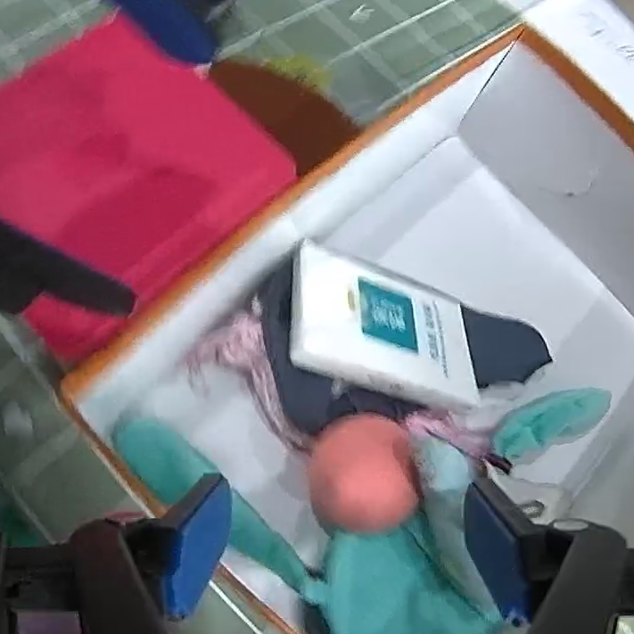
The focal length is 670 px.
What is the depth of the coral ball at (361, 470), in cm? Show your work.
Actual size ≈ 5.1 cm
Endpoints: (356, 416), (368, 532)
Size in pixels = √((368 − 356)² + (532 − 416)²) = 117 px
Depth = focal length × actual size / size in pixels = 670 × 5.1 / 117 = 29.2 cm
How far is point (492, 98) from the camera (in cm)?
36.6
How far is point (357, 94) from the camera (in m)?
0.41
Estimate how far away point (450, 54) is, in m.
0.44
